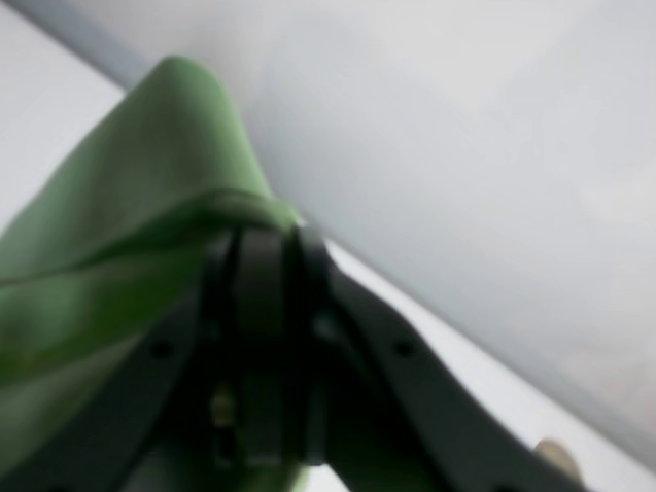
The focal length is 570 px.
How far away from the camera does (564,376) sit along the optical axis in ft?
2.270

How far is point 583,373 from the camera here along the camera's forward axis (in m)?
0.688

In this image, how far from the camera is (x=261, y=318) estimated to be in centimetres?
9.3

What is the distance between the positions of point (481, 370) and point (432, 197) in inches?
7.52

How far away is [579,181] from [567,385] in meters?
0.259

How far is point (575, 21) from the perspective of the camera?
49.2cm

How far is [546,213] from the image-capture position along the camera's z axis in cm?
59.3

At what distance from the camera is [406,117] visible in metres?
0.576

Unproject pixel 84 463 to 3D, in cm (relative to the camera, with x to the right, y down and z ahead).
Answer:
(-2.8, 2.5, 6.0)

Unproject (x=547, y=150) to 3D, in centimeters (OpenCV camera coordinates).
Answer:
(20.5, -8.8, 55.9)

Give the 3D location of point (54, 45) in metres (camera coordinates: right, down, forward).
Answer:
(-0.245, -0.178, 0.502)

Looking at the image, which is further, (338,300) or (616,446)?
(616,446)

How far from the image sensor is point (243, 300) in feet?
0.309

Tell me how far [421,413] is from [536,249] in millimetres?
580

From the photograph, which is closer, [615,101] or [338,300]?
[338,300]

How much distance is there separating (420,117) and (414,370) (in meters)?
0.520

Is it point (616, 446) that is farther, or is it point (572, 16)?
point (616, 446)

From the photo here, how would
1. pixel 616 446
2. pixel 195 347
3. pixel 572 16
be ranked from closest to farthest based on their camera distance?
pixel 195 347
pixel 572 16
pixel 616 446

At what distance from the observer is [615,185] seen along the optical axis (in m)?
0.560

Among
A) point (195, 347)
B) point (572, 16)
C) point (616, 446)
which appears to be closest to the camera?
point (195, 347)

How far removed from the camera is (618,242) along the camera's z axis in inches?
23.20

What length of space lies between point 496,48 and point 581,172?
14.4 cm
